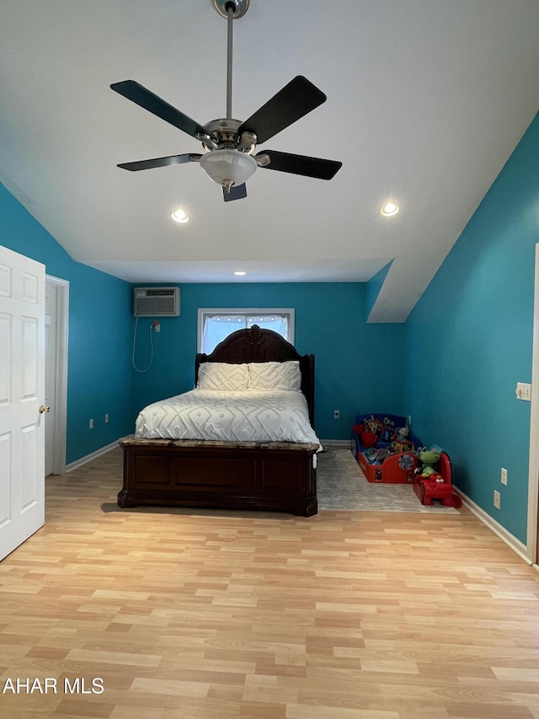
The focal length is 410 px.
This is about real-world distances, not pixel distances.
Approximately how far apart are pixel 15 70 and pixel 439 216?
120 inches

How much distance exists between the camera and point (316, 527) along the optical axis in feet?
9.45

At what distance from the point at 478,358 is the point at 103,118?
3108 millimetres

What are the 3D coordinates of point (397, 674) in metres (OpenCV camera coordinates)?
(0.49, 1.20, 1.56)

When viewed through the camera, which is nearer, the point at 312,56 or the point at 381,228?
the point at 312,56

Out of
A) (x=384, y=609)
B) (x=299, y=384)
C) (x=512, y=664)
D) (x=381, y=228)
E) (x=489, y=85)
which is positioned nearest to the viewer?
(x=512, y=664)

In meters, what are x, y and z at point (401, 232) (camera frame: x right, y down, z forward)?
(1.15, -1.11, 3.58)

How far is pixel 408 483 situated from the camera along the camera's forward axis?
3.91m

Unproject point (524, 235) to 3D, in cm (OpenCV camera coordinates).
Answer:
(157, -76, 252)

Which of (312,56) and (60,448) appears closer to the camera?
(312,56)

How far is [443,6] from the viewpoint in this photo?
78.0 inches

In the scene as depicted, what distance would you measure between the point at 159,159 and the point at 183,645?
2.12 meters

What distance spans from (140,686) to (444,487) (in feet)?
8.58

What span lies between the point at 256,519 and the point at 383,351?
3218 millimetres

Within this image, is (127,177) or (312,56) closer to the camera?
(312,56)

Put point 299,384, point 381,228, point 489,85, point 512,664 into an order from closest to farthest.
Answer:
point 512,664 → point 489,85 → point 381,228 → point 299,384

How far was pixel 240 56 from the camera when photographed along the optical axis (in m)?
2.23

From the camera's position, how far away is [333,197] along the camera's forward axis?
323 cm

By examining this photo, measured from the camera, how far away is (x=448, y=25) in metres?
2.07

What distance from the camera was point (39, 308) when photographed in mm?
2781

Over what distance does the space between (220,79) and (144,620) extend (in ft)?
9.38

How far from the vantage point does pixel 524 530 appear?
8.07ft

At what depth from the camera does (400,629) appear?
182 centimetres
